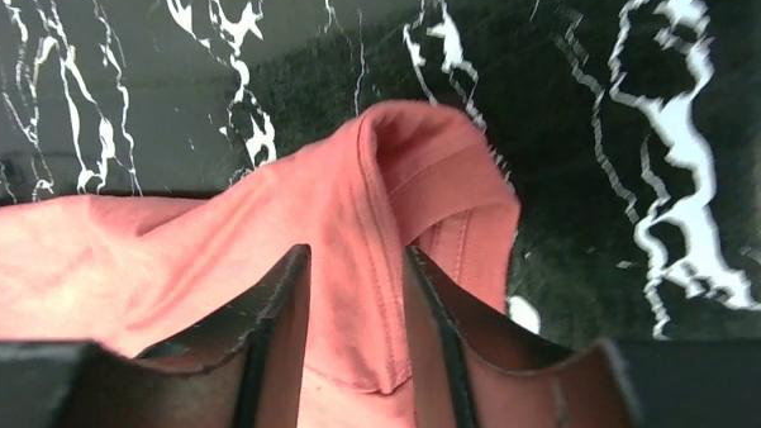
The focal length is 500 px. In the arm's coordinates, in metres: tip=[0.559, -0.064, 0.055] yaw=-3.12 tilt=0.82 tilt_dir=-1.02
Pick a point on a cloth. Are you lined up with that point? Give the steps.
Cloth: at (120, 272)
Going straight down, the gripper lands at: (379, 241)
Gap right in the image: about -0.166 m
Gap up in the image: about -0.045 m
Image right, in the arm's axes = (cos(yaw), sin(yaw)) = (cos(-3.12), sin(-3.12)) = (-1.000, -0.022)
Image up, in the arm's axes = (-sin(yaw), cos(yaw)) = (0.022, -1.000)
Move = gap right * image right + gap up * image up = -0.166 * (-1.000, -0.022) + (-0.045) * (0.022, -1.000) = (0.165, 0.049) m
Target = tip + move = (0.559, -0.064) + (0.165, 0.049) = (0.724, -0.015) m
Distance to move = sqrt(0.165^2 + 0.049^2) = 0.172 m
Lined up (within 0.02 m)? 0.172 >= 0.02, so no
